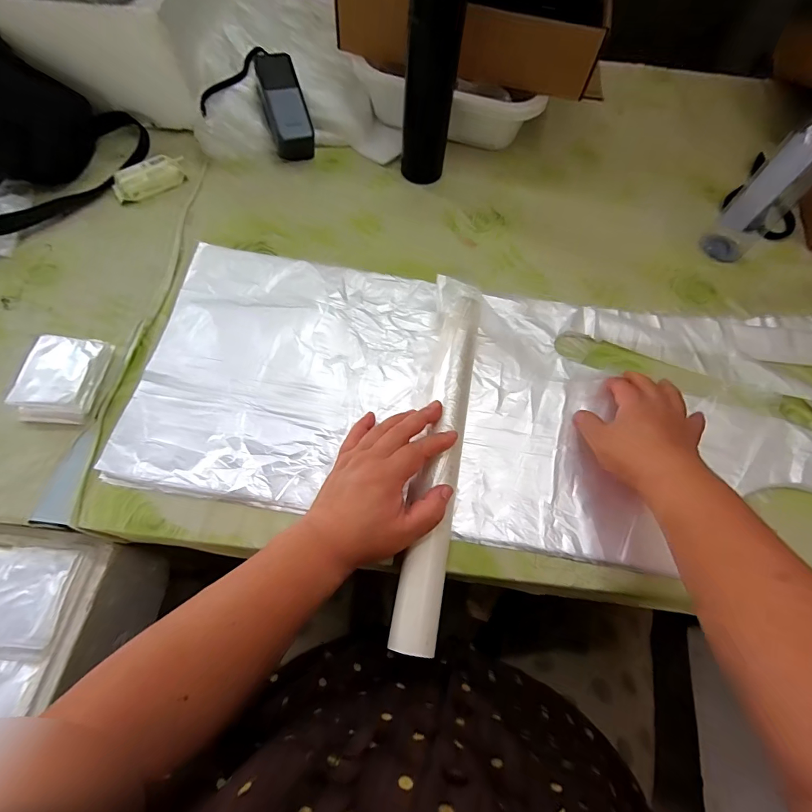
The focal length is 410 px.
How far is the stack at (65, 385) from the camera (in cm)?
43.1
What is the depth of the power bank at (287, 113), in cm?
59.0
